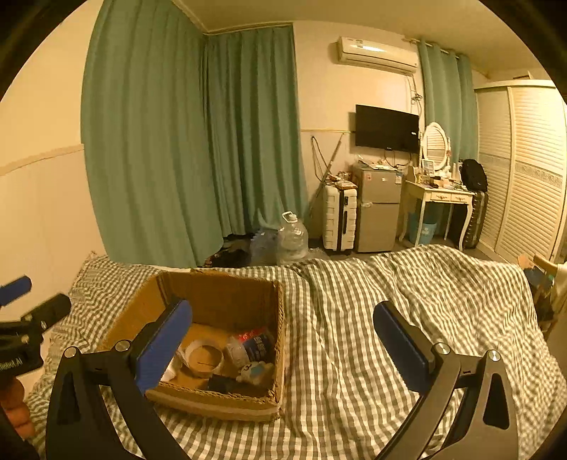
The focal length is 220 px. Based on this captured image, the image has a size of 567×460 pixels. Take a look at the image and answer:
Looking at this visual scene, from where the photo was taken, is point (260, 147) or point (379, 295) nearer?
point (379, 295)

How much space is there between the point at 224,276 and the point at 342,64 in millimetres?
2351

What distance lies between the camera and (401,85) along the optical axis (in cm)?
165.9

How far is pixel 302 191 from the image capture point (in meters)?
2.127

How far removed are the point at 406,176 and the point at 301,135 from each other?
1199 mm

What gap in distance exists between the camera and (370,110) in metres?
1.775

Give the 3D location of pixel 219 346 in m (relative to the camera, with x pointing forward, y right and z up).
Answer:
(0.415, -0.136, -0.233)

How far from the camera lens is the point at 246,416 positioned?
23.9 centimetres

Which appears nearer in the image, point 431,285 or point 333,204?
point 431,285

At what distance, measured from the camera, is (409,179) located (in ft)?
6.476

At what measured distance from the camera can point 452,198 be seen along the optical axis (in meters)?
1.684

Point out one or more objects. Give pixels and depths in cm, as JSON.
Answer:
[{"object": "checked bed", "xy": [354, 318], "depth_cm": 45.0}]

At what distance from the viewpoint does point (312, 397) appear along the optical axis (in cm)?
30.1

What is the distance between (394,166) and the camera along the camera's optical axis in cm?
201.1

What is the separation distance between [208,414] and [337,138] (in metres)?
2.239

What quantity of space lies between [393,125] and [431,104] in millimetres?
633

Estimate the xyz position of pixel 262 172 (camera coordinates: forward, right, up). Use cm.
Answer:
(206.2, -19.9, 64.4)
